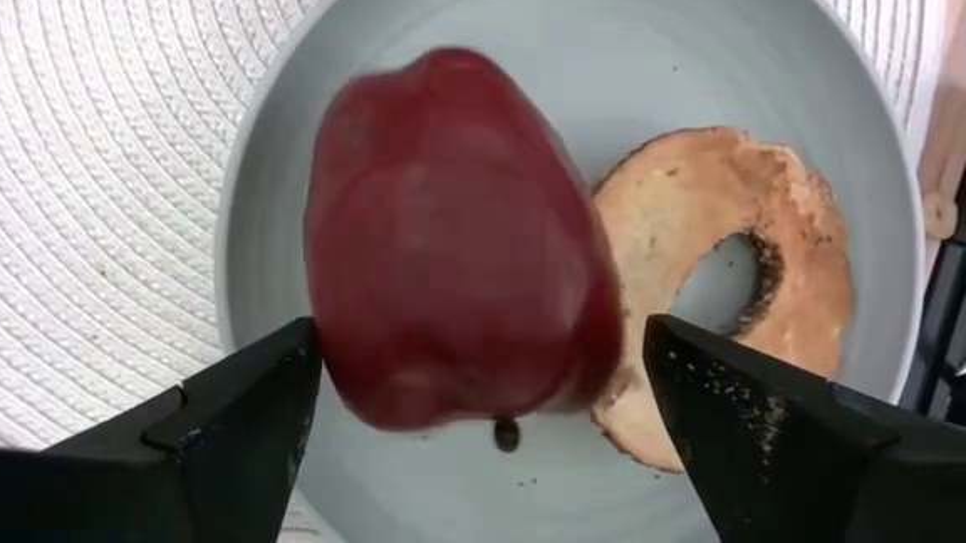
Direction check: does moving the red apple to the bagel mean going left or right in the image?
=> right
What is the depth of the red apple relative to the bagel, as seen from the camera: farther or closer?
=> closer
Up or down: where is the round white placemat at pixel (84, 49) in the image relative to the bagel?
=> up
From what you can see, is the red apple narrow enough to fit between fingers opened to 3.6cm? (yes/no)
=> no
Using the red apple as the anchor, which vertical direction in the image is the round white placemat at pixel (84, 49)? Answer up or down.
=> up
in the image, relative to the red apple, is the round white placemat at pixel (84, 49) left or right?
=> left
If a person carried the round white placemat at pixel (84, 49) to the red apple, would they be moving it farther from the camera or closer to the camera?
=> closer
